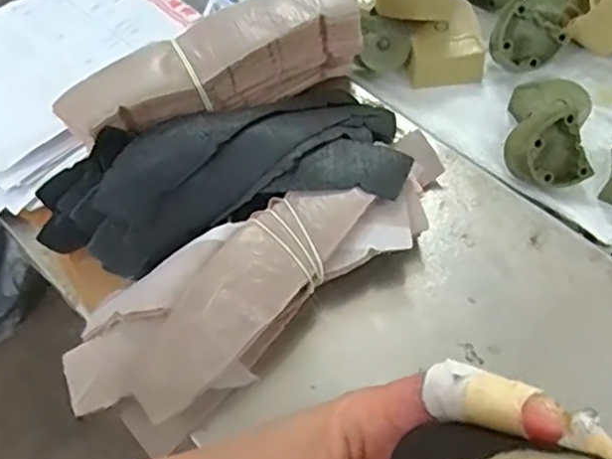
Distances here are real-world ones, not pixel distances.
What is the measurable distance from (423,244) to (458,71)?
0.495ft

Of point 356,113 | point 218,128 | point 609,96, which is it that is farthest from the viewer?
point 609,96

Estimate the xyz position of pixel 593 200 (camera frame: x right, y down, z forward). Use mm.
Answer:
(181, -18, 397)

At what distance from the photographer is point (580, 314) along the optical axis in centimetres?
33.8

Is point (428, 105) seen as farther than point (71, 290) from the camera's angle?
Yes

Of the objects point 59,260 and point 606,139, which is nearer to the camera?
point 59,260

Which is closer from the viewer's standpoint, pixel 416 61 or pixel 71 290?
pixel 71 290

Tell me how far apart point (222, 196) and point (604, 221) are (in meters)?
0.23

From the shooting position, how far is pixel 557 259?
35.9 cm

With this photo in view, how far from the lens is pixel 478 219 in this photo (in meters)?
0.37

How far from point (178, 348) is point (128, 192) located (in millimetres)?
93

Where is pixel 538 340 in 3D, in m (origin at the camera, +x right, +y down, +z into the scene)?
(0.123, 0.059, 0.332)

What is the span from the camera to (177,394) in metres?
0.30

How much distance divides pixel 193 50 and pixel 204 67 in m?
0.01

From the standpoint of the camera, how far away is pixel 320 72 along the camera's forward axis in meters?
0.43

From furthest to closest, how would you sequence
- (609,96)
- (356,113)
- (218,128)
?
1. (609,96)
2. (356,113)
3. (218,128)

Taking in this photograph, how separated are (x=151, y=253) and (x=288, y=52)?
146 millimetres

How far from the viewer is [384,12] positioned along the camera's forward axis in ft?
1.42

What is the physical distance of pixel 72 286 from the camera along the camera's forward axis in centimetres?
37.1

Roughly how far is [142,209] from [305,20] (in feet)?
0.47

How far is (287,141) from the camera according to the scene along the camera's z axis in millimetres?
357

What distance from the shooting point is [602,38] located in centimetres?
43.6

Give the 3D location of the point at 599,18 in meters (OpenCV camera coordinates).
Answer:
(0.198, -0.142, 0.427)
